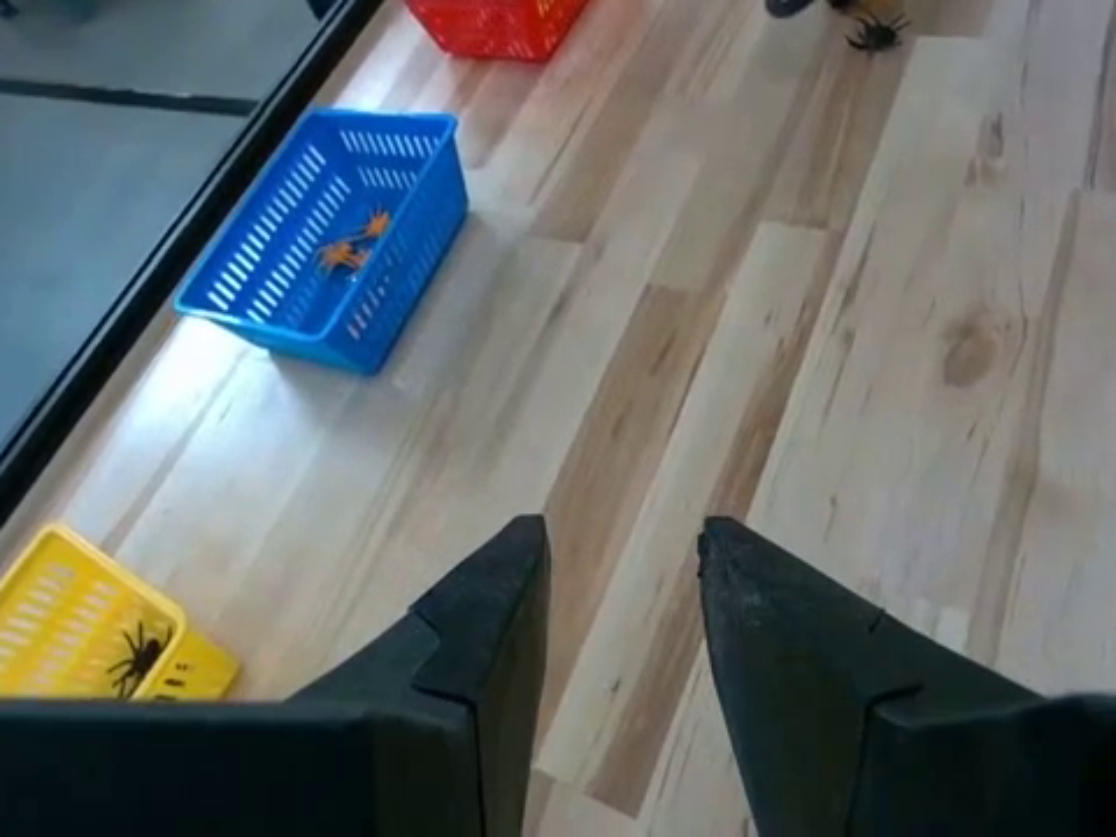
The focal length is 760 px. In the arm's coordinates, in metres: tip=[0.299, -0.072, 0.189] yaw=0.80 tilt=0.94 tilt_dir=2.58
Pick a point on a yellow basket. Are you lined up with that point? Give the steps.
Yellow basket: at (38, 647)
Spot straight below the gripper: (745, 761)
Error right in the picture ≈ -0.324 m
Error up in the picture ≈ 0.061 m
Picture right, in the arm's axes = (cos(yaw), sin(yaw)) = (cos(0.80), sin(0.80)) = (0.697, 0.717)
Picture up, in the arm's axes = (-sin(yaw), cos(yaw)) = (-0.717, 0.697)
Move = error right × picture right + error up × picture up = -0.324 × (0.697, 0.717) + 0.061 × (-0.717, 0.697) = (-0.270, -0.190) m
New position = tip + move = (0.299, -0.072) + (-0.270, -0.190) = (0.029, -0.262) m
Distance to move = √((-0.270)² + (-0.190)²) = 0.330 m
Lined up (within 0.02 m)? 0.330 ≥ 0.02, so no
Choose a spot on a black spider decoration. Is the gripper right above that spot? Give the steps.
Black spider decoration: at (875, 38)
Spot straight below the gripper: (745, 761)
Error right in the picture ≈ 0.123 m
Error up in the picture ≈ 0.367 m
Picture right, in the arm's axes = (cos(yaw), sin(yaw)) = (cos(0.80), sin(0.80)) = (0.697, 0.717)
Picture up, in the arm's axes = (-sin(yaw), cos(yaw)) = (-0.717, 0.697)
Move = error right × picture right + error up × picture up = 0.123 × (0.697, 0.717) + 0.367 × (-0.717, 0.697) = (-0.177, 0.344) m
New position = tip + move = (0.299, -0.072) + (-0.177, 0.344) = (0.122, 0.272) m
Distance to move = √((-0.177)² + 0.344²) = 0.387 m
Lined up (within 0.02 m)? 0.387 ≥ 0.02, so no
